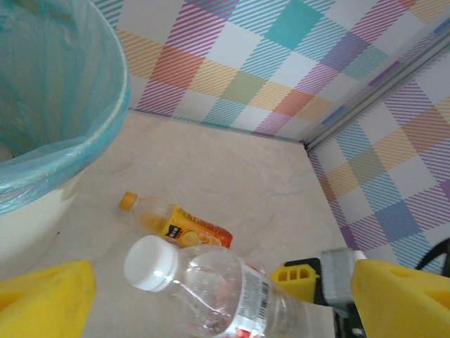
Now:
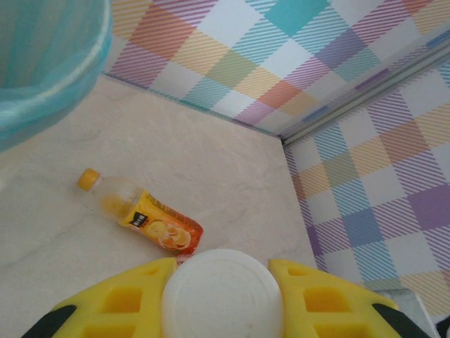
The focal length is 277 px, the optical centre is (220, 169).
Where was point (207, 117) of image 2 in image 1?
[228, 133]
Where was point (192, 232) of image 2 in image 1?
[222, 238]
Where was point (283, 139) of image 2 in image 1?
[306, 144]
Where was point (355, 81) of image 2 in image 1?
[367, 78]
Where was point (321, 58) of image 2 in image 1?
[327, 63]
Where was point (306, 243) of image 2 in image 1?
[340, 242]
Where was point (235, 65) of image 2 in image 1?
[246, 84]
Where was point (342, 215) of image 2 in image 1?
[374, 211]
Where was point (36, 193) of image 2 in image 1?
[88, 217]
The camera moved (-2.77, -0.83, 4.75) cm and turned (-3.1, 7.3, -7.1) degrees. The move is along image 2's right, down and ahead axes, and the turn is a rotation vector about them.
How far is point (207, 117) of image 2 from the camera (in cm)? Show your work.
Match in image 1: (228, 133)
Lens distortion: small
Without the rotation = (228, 133) rotated by (3.1, -7.3, 7.1) degrees = (198, 117)
Shift in x = 198 − 207 = -9 px, too small to triangulate
Depth ≈ 68.7 cm
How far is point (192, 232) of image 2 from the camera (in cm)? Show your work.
Match in image 1: (222, 238)
Lens distortion: small
Without the rotation = (222, 238) rotated by (3.1, -7.3, 7.1) degrees = (179, 220)
Shift in x = 179 − 192 = -13 px
Pixels from centre = 179 − 220 = -41 px
Depth = (focal length × move right − pixels from centre × move ahead) ÷ shift = (277 × (-2.77) − (-41) × 4.75) ÷ (-13) = (-767.29 − (-194.75)) ÷ (-13) = -572.54 ÷ (-13) = 44.0 cm
